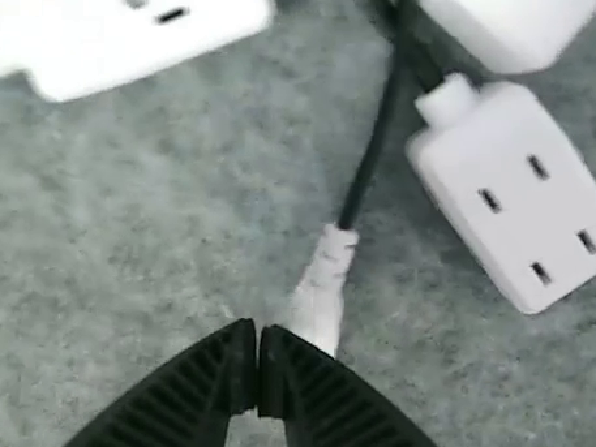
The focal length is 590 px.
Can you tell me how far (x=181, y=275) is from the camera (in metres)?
0.157

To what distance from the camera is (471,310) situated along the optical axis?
0.161 m

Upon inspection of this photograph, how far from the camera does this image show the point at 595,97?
0.473 feet

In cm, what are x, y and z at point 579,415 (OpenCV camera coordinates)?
(8.3, 5.7, 17.1)

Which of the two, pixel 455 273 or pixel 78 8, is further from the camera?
pixel 455 273

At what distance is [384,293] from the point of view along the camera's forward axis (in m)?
0.159

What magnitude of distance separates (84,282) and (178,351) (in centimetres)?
3.2

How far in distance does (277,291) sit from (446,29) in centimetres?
7.7

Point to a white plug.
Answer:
(318, 291)

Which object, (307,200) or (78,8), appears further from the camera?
(307,200)

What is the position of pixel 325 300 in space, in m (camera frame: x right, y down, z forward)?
(0.007, 0.021, 0.156)

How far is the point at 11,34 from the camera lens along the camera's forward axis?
118 millimetres

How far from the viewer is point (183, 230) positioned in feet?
0.504

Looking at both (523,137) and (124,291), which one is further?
(124,291)

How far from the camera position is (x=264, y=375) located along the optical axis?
12.1 cm

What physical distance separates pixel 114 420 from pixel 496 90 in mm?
101

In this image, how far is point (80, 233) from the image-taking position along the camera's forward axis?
6.05 inches

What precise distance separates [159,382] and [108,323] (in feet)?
0.208
